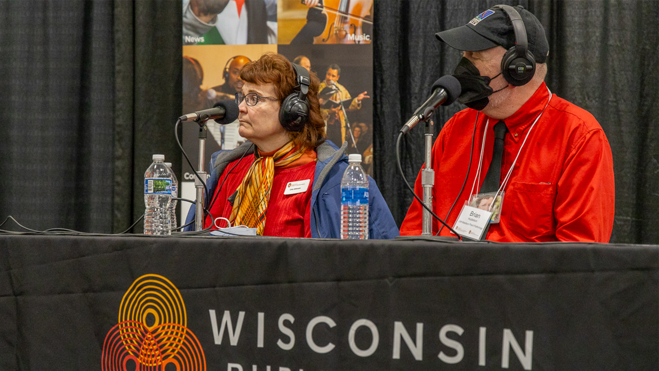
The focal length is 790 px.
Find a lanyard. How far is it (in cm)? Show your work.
Position in the image: (515, 161)
Endpoints: (470, 198), (550, 91)
Size in pixels = sqrt((550 - 470)^2 + (198 - 91)^2) = 134 px
True size: about 34.7 cm
Depth = focal length * true size / size in pixels = 790 * 34.7 / 134 = 204.6 cm
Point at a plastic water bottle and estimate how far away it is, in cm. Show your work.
Position in the image: (354, 201)
Endpoints: (354, 154), (354, 239)
Size in pixels = 239 - 154 = 85 px
True size: about 20.2 cm
Depth = focal length * true size / size in pixels = 790 * 20.2 / 85 = 187.7 cm
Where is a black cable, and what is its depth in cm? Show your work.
Position in the image: (467, 170)
Endpoints: (437, 235), (479, 111)
Size in pixels = sqrt((479 - 437)^2 + (235 - 111)^2) = 131 px
True size: about 33.6 cm
Depth = focal length * true size / size in pixels = 790 * 33.6 / 131 = 202.6 cm
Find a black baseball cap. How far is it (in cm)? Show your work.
Position in the image: (497, 33)
Endpoints: (436, 33), (544, 34)
Size in pixels = sqrt((544 - 436)^2 + (34 - 33)^2) = 108 px
True size: about 27.5 cm
Depth = focal length * true size / size in pixels = 790 * 27.5 / 108 = 201.2 cm
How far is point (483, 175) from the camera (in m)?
2.07
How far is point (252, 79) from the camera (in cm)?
236.0
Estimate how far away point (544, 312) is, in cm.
136.1
